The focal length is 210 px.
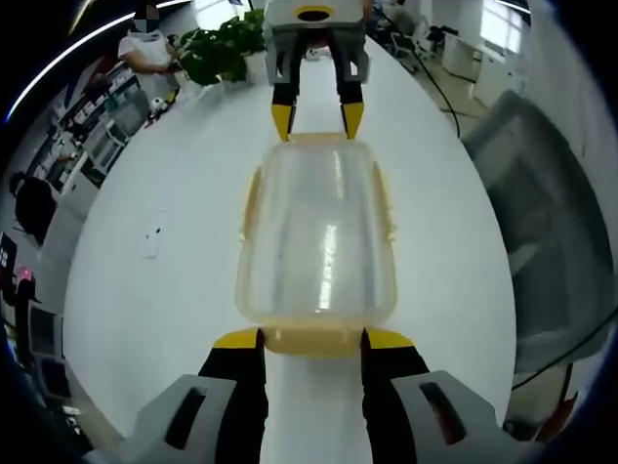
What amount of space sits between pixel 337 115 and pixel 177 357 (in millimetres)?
516

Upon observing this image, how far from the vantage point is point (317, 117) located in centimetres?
38.6

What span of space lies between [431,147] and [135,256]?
607 millimetres

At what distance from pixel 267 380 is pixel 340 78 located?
12.90 inches

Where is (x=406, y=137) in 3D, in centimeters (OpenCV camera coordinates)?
(18.2, -17.7, 32.8)

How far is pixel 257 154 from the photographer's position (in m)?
0.357

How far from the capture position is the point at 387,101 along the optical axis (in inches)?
15.57

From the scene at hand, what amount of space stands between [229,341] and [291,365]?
0.146 meters

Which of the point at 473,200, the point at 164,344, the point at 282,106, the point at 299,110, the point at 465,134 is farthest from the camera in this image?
the point at 299,110

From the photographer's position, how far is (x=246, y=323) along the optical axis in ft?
0.742

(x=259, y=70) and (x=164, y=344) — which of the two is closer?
(x=164, y=344)

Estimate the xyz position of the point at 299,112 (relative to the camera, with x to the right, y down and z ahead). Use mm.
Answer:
(-23, -264, 407)

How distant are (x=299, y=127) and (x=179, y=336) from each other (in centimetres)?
42.3

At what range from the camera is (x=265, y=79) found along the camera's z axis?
0.521 metres

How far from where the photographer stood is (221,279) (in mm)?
256

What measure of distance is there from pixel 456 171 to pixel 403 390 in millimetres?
357

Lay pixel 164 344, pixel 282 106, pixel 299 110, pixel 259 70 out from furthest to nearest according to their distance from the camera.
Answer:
pixel 259 70
pixel 299 110
pixel 164 344
pixel 282 106

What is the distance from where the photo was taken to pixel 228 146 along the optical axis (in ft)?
1.277

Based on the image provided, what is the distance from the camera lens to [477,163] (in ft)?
0.977

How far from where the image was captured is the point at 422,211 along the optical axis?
258 mm

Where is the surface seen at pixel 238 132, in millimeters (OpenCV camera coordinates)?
(-158, -223, 409)

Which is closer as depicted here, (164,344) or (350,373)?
(350,373)

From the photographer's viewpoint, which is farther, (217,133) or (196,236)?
(217,133)
